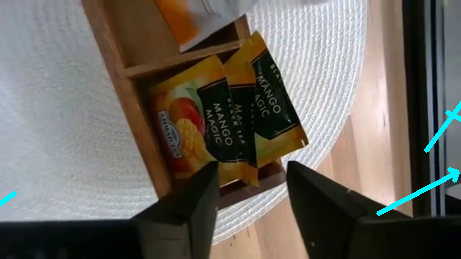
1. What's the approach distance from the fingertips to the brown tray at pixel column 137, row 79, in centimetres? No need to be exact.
3
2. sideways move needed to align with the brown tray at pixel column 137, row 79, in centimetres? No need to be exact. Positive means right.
-6
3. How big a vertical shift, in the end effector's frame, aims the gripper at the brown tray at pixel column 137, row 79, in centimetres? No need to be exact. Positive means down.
-4
